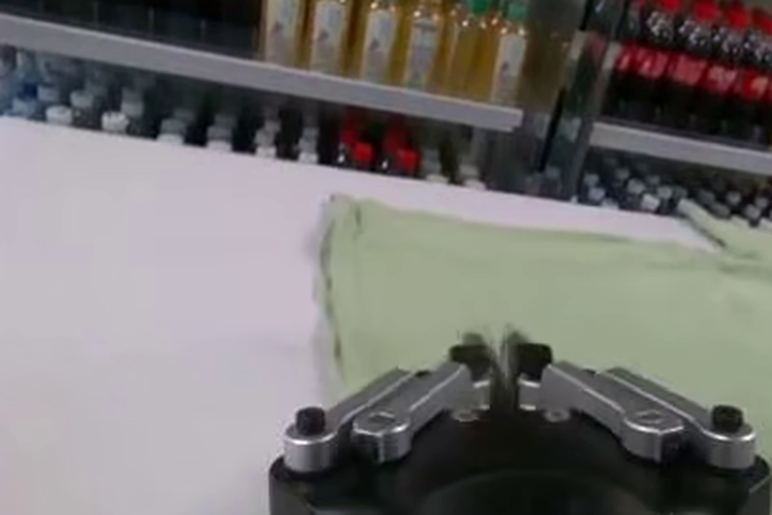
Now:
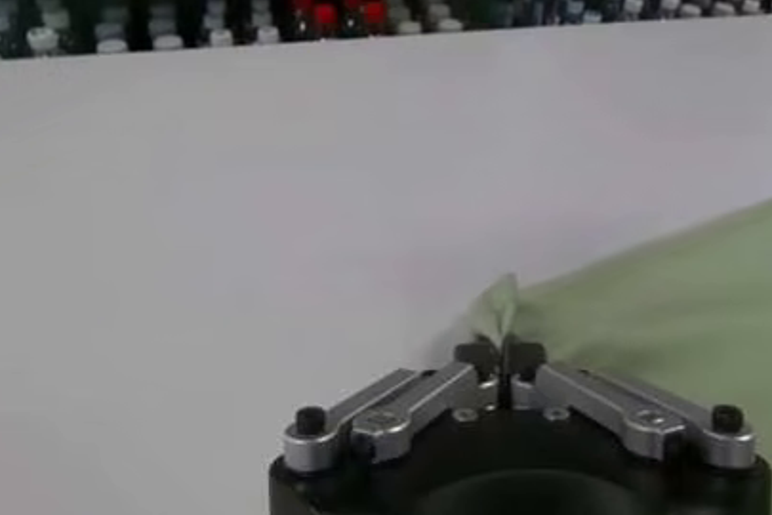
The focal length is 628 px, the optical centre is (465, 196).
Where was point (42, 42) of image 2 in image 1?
[113, 124]
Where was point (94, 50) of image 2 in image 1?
[155, 138]
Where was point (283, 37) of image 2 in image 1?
[321, 162]
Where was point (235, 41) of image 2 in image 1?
[278, 156]
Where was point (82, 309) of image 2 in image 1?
[35, 328]
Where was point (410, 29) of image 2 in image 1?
[437, 180]
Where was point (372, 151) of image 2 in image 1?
[332, 262]
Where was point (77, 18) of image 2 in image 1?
[150, 110]
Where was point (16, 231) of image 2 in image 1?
[11, 255]
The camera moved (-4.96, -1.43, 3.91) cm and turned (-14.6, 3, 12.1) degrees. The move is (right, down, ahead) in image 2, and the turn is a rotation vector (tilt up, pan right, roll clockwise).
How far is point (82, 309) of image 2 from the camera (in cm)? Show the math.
In image 1: (35, 328)
Lens distortion: small
Without the rotation = (35, 328) rotated by (14.6, -3, -12.1) degrees = (24, 259)
Disparity in x = 24 - 82 = -58 px
Pixels from centre = 24 - 465 = -441 px
Depth = (focal length · move right - pixels from centre · move ahead) / disparity = (628 · (-4.96) - (-441) · 3.91) / (-58) = (-3114.88 - (-1724.31)) / (-58) = -1390.57 / (-58) = 24.0 cm
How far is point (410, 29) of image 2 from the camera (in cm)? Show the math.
In image 1: (437, 180)
Lens distortion: small
Without the rotation = (437, 180) rotated by (14.6, -3, -12.1) degrees = (382, 26)
Disparity in x = 382 - 410 = -28 px
Pixels from centre = 382 - 465 = -83 px
Depth = (focal length · move right - pixels from centre · move ahead) / disparity = (628 · (-4.96) - (-83) · 3.91) / (-28) = (-3114.88 - (-324.53)) / (-28) = -2790.35 / (-28) = 99.7 cm
